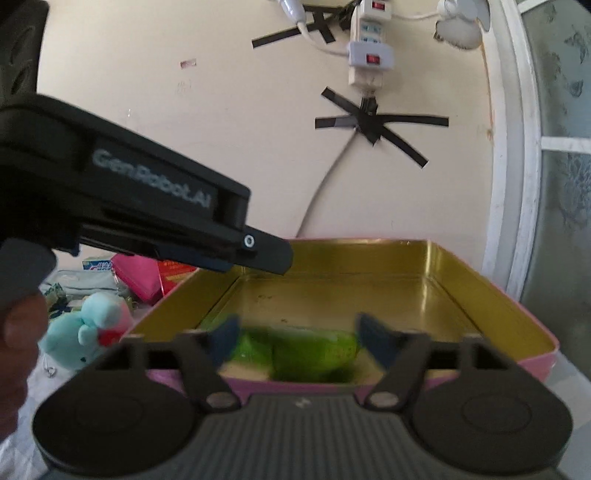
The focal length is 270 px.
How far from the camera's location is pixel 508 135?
13.69 inches

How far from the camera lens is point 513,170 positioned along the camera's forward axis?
364 millimetres

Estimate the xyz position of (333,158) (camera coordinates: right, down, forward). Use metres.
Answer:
(0.049, -0.154, 0.412)

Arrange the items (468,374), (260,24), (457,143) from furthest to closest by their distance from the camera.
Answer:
(457,143) → (260,24) → (468,374)

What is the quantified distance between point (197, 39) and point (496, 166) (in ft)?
1.891

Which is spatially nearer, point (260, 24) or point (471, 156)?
point (260, 24)

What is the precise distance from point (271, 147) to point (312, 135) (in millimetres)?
67

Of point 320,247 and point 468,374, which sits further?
point 320,247

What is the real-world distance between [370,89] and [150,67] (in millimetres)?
387

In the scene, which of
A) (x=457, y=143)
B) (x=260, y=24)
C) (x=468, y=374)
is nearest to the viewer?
(x=468, y=374)

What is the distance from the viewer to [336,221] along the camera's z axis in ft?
1.448

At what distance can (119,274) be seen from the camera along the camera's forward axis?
12.89 inches

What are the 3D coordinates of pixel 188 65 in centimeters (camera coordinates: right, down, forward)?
(-19.2, -32.6, 35.6)

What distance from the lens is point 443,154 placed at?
0.405 metres

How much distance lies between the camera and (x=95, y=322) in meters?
0.201

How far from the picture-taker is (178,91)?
371mm

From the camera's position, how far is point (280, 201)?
432 millimetres

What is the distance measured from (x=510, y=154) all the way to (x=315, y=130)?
1.148 feet

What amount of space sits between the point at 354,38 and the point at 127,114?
40.7 centimetres

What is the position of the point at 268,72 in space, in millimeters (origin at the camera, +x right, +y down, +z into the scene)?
(-54, -295, 366)

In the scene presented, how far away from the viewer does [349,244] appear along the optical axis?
1.310 ft

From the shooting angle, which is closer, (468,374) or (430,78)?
(468,374)

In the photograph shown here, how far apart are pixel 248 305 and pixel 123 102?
1.424ft
